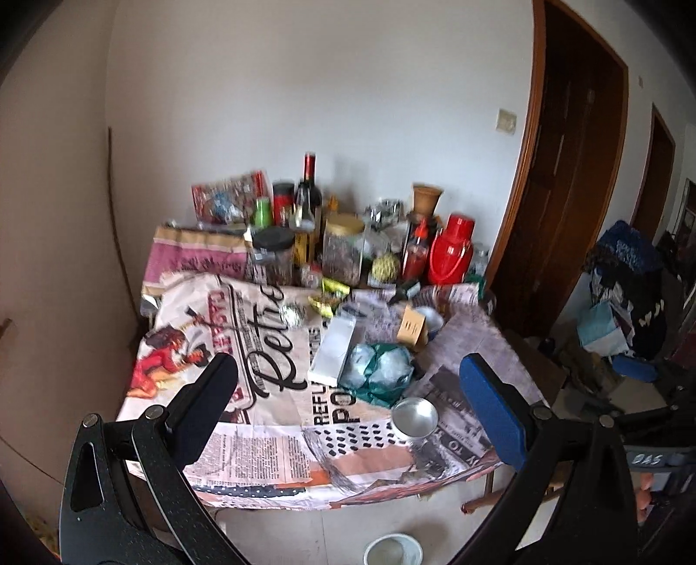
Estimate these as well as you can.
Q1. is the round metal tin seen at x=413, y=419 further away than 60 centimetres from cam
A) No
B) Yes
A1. A

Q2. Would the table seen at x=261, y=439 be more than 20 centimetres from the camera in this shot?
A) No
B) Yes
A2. B

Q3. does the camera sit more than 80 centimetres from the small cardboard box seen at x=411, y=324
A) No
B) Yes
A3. A

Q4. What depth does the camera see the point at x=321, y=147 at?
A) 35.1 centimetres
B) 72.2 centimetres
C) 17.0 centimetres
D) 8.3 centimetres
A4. B

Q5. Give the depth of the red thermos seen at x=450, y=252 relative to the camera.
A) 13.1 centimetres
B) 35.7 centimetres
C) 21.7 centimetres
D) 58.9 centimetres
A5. D

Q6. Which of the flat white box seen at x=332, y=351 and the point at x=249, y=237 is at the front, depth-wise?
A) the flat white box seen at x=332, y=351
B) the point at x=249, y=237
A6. A

